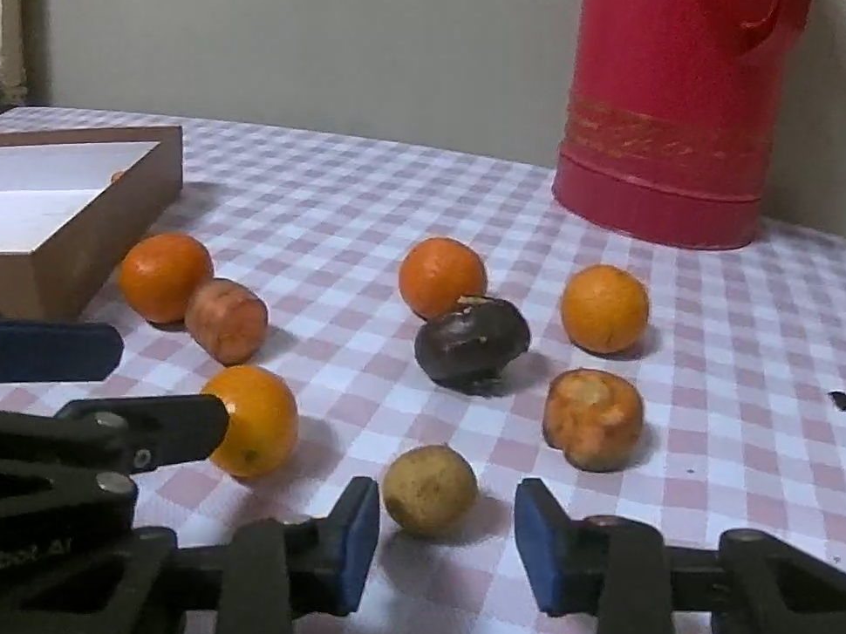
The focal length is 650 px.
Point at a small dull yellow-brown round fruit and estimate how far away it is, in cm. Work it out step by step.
Position in the image: (428, 490)
Edge pixels: (412, 450), (449, 536)
Span in the image = sqrt((449 - 412)^2 + (536 - 450)^2) = 94 px
Actual span: about 2.5 cm
Depth = focal length * actual span / span in the image = 650 * 2.5 / 94 = 17.3 cm
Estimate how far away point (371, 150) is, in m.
0.515
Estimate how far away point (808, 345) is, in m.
0.291
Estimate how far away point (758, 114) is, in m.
0.356
